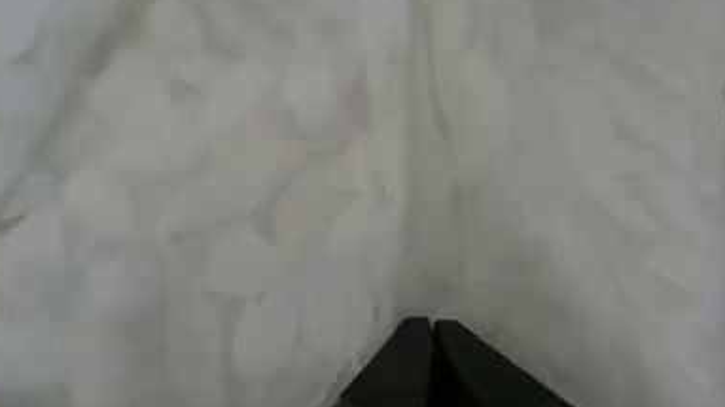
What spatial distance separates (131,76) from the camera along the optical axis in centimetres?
10.5

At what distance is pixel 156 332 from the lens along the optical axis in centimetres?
9.0

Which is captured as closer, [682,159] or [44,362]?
[44,362]

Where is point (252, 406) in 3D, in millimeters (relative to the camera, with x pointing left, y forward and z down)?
(17, 92, 31)

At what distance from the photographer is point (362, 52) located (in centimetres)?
11.9

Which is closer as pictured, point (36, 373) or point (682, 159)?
point (36, 373)

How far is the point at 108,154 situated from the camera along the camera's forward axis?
0.097m

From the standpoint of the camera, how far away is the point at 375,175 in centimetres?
11.1

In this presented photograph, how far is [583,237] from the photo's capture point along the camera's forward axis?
0.117m

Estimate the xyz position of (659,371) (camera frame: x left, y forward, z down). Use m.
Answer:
(-0.056, 0.112, 0.032)

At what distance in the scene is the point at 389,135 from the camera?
0.377ft

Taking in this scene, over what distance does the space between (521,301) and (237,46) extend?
0.069 metres

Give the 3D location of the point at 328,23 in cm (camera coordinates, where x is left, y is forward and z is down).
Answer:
(0.6, 11.9, -3.4)

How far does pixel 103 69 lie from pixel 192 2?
2.1cm

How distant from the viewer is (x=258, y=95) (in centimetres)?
10.9

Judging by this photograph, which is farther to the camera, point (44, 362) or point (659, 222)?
point (659, 222)

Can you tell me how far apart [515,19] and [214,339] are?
0.091 metres

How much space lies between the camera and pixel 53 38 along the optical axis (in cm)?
10.1

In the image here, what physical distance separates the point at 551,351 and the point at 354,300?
37 millimetres

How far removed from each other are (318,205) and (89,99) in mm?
41

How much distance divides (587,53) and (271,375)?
9.5cm
